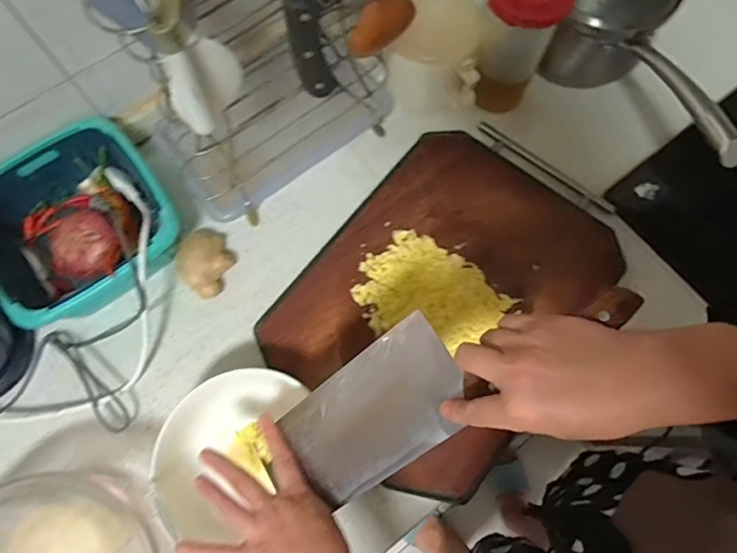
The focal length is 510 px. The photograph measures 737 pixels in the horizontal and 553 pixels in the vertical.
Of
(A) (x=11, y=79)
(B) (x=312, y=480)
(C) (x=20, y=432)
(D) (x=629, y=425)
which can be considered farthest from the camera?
(C) (x=20, y=432)

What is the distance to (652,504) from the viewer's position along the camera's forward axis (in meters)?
0.397

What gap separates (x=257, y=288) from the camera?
1.982ft

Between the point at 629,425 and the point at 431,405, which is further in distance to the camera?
the point at 431,405

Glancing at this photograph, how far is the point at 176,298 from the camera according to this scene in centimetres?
61.9

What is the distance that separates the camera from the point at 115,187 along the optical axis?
62.1 centimetres

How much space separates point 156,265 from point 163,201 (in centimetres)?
7.8

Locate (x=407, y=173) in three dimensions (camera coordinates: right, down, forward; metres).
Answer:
(0.048, -0.128, 0.634)

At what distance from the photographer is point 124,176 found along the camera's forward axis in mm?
627

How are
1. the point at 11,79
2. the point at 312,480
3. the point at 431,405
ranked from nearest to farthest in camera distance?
the point at 431,405 → the point at 312,480 → the point at 11,79

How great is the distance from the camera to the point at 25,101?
55.1cm

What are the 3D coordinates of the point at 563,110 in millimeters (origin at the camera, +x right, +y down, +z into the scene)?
(267, -227, 696)

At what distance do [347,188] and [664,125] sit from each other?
42.6cm

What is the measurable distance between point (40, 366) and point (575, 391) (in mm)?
583

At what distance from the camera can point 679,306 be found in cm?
58.9

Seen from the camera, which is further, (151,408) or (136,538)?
(151,408)

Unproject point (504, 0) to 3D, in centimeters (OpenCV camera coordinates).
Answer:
(14.2, -28.7, 53.0)

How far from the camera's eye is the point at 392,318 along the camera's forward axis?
573 mm

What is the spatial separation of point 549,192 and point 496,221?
80 millimetres

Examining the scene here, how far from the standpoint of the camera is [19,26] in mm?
489

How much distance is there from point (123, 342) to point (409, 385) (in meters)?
0.391

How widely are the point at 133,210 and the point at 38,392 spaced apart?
236mm
